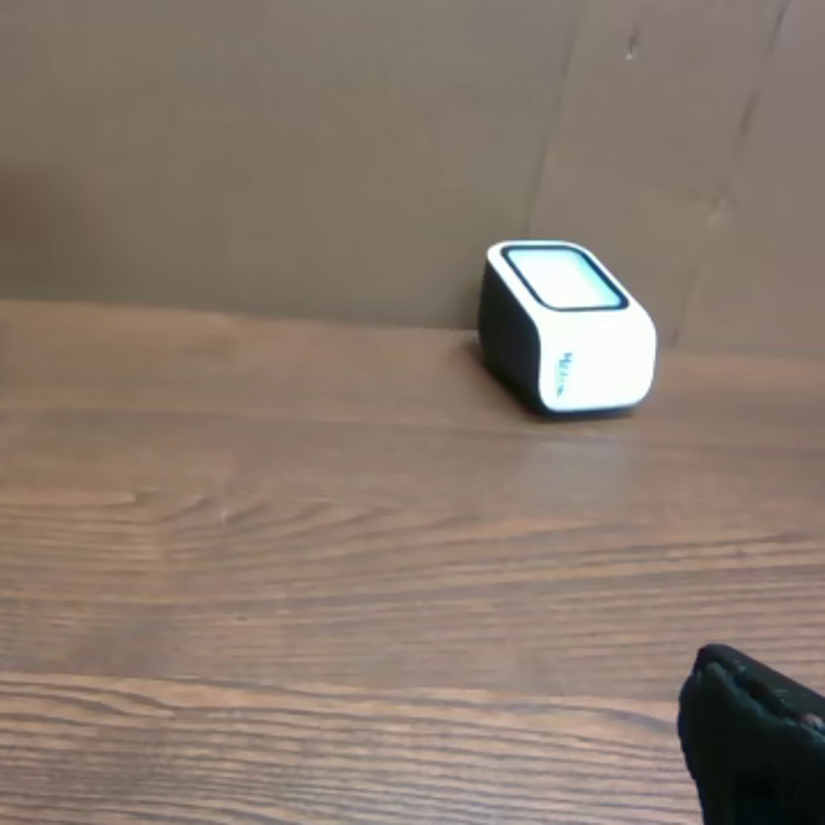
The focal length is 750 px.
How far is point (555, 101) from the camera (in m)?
0.55
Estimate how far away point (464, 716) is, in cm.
29.4
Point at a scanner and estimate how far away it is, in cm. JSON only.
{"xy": [564, 328], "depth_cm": 48.0}
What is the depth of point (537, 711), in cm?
29.8
